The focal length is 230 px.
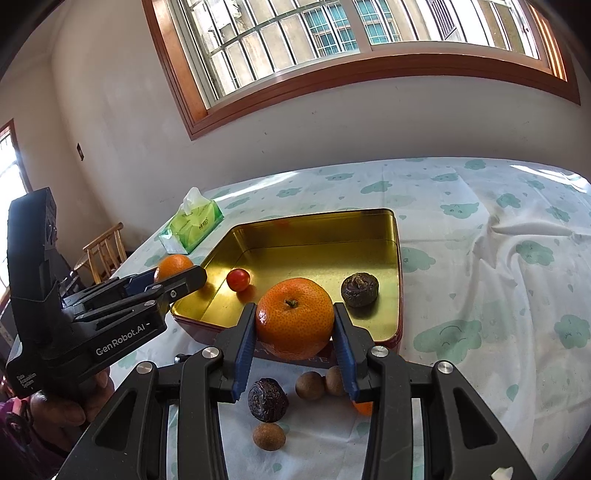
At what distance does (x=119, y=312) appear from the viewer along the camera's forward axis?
0.10m

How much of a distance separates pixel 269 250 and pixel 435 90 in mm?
602

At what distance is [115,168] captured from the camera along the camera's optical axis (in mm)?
1266

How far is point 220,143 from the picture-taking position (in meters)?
0.81

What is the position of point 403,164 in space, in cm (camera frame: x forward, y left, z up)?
(46.9, -25.9, 20.7)

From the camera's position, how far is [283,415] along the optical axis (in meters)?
0.15

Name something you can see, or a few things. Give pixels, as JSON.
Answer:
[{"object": "cloud-patterned worktop", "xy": [498, 295]}]

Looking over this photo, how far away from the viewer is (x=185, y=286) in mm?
154

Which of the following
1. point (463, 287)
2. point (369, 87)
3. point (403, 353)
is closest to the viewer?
point (403, 353)

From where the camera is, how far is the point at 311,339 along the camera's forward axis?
9.5 centimetres

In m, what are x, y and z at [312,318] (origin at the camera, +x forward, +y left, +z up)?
(0.097, -0.008, -0.030)

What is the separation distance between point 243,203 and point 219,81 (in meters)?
0.74

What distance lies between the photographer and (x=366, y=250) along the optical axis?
28.2cm

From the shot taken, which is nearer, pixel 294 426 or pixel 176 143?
pixel 294 426

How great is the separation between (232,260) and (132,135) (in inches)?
50.54

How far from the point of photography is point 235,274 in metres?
0.28

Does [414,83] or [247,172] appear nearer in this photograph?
[414,83]

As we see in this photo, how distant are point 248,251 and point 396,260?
226 mm
